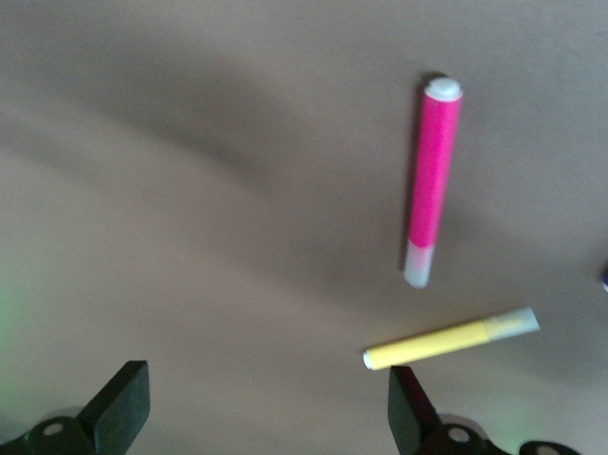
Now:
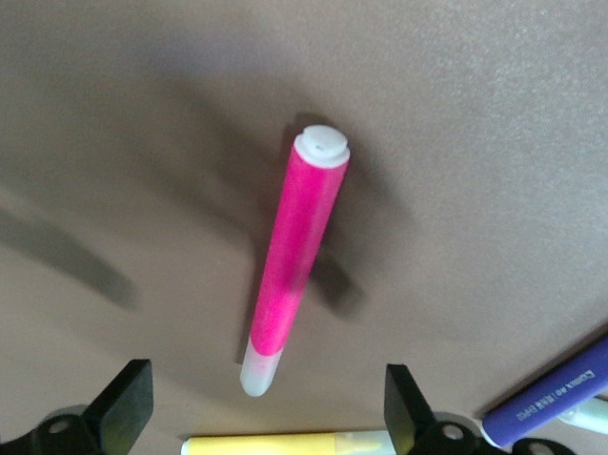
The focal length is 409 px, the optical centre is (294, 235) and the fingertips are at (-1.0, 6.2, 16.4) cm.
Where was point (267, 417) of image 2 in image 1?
[425, 316]
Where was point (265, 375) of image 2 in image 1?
[425, 265]
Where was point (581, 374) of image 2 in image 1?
out of view
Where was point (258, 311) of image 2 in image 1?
[413, 213]
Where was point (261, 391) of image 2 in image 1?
[421, 284]
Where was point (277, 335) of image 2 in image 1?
[430, 229]
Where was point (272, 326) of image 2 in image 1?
[426, 222]
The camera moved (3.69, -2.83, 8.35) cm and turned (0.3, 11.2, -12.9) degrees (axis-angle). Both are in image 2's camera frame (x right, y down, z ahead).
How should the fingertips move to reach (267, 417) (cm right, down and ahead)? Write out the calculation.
In image 1: (425, 316)
Lens distortion: small
Corrected for the turn = (425, 316) rotated by (-0.3, -11.2, 12.9) degrees = (321, 333)
Parallax in y = 333 - 417 = -84 px
Pixels from centre = 333 - 235 = 98 px
Depth = (focal length * move down - pixels from centre * move ahead) / parallax = (409 * (-2.83) - 98 * 8.35) / (-84) = (-1157.47 - 818.3) / (-84) = -1975.77 / (-84) = 23.5 cm
Right of the camera = (x - centre x) * depth / focal length = (267 - 294) * 23.5 / 409 = -1.6 cm
Down from the camera = (y - centre y) * depth / focal length = (417 - 235) * 23.5 / 409 = 10.5 cm
From the fingertips = (right, down, depth) - fingertips = (-1.6, 10.5, 23.5) - (-1.0, 6.2, 16.4) = (-0.6, 4.3, 7.1) cm
Is that point where the fingertips would close? no
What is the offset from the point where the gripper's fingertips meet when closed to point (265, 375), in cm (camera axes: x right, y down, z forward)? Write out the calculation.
In image 1: (425, 265)
Lens distortion: small
Corrected for the turn = (425, 265) rotated by (-0.3, -11.2, 12.9) degrees = (332, 285)
Parallax in y = 285 - 375 = -90 px
Pixels from centre = 285 - 235 = 50 px
Depth = (focal length * move down - pixels from centre * move ahead) / parallax = (409 * (-2.83) - 50 * 8.35) / (-90) = (-1157.47 - 417.5) / (-90) = -1574.97 / (-90) = 17.5 cm
Right of the camera = (x - centre x) * depth / focal length = (265 - 294) * 17.5 / 409 = -1.2 cm
Down from the camera = (y - centre y) * depth / focal length = (375 - 235) * 17.5 / 409 = 6.0 cm
From the fingertips = (right, down, depth) - fingertips = (-1.2, 6.0, 17.5) - (-1.0, 6.2, 16.4) = (-0.2, -0.2, 1.1) cm
Is that point where the fingertips would close? maybe
